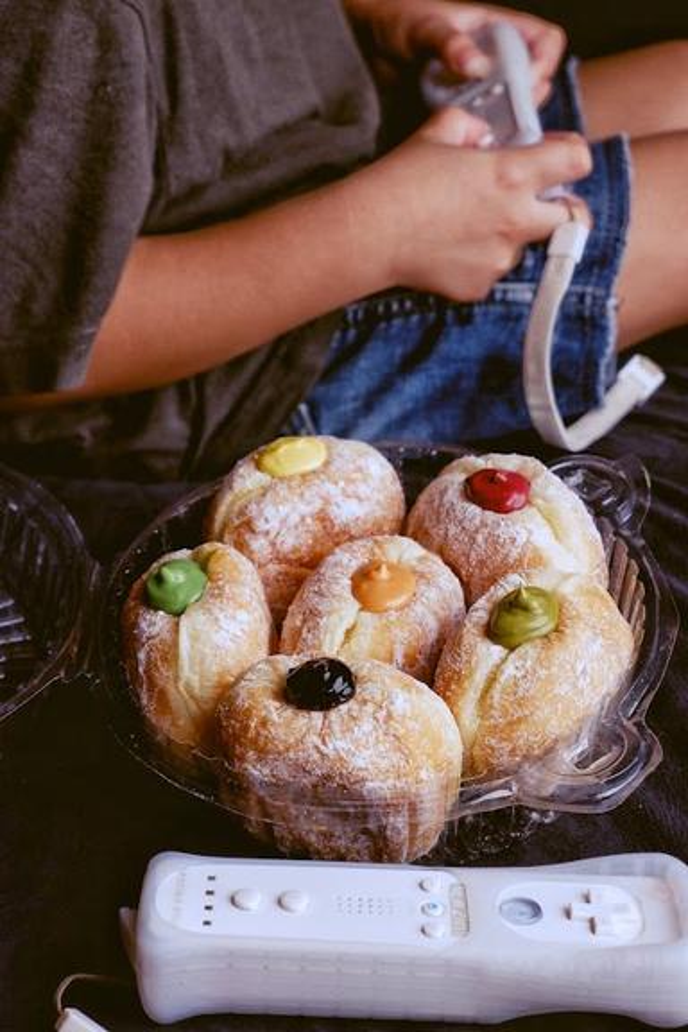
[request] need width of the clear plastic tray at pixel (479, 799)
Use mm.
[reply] Best guess: 191 mm.
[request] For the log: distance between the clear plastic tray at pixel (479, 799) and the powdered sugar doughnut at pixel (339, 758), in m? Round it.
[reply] Roughly 0.05 m.
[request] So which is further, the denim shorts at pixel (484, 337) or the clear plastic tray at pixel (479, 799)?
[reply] The denim shorts is the more distant one.
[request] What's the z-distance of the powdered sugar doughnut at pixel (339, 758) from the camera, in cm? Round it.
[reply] Estimated at 59 cm.
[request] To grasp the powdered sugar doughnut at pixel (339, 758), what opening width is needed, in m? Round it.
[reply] Maybe 0.08 m.
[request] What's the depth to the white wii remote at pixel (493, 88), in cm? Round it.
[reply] It's roughly 83 cm from the lens.
